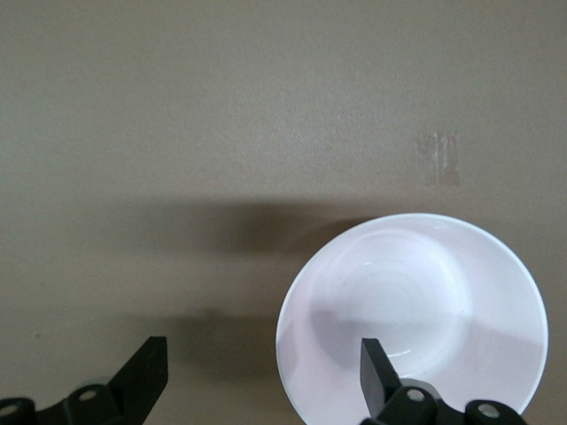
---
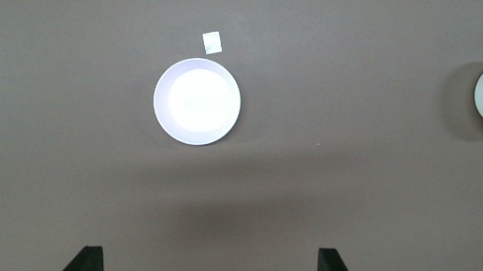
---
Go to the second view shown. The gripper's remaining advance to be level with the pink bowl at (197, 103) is 385 mm.
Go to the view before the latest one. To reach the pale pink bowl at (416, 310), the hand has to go right.
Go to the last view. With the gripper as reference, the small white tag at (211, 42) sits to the left.
